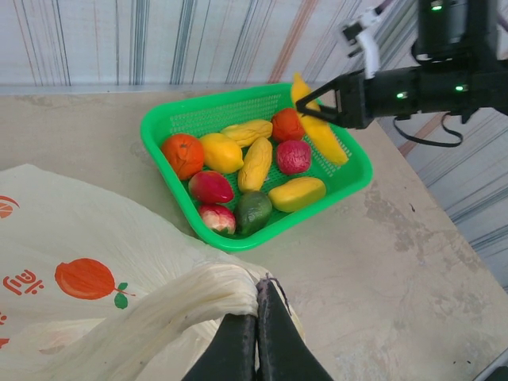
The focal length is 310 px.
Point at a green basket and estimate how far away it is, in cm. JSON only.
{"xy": [198, 117], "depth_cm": 53.3}
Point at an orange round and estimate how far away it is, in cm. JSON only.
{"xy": [182, 150], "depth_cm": 48.4}
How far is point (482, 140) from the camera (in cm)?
69.9
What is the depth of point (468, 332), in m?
0.563
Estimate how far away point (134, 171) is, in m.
0.514
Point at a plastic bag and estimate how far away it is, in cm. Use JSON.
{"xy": [112, 295], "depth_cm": 35.8}
